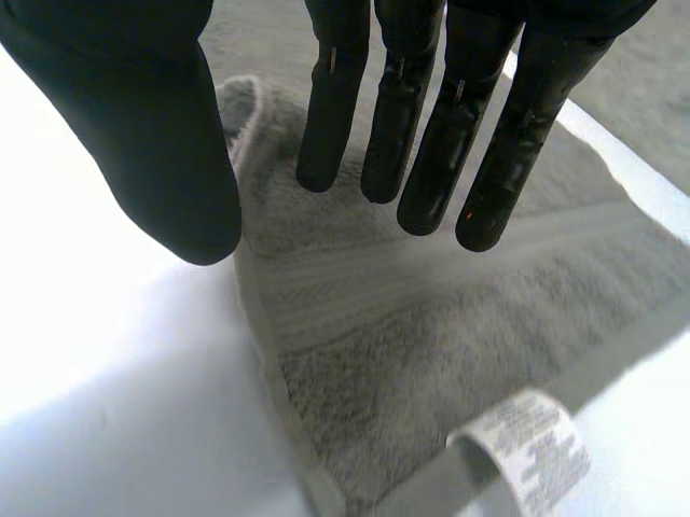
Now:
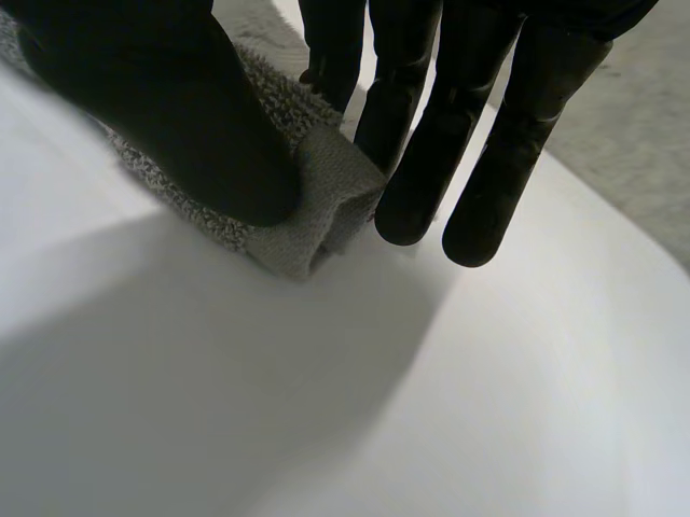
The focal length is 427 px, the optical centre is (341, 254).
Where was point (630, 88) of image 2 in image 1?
out of view
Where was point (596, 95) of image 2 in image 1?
out of view
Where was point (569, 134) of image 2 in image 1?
out of view
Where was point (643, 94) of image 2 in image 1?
out of view
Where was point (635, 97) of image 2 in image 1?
out of view
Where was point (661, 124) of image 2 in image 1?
out of view
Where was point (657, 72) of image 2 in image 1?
out of view
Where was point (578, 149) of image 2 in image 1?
out of view
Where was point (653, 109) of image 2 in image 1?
out of view
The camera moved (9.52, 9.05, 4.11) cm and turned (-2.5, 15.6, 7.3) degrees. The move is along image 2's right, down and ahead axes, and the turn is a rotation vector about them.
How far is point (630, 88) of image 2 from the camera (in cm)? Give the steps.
Same point in image 1: out of view, so can't triangulate
Estimated depth ≈ 48.6 cm
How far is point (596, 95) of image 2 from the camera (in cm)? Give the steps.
Same point in image 1: out of view, so can't triangulate
Estimated depth ≈ 50.3 cm
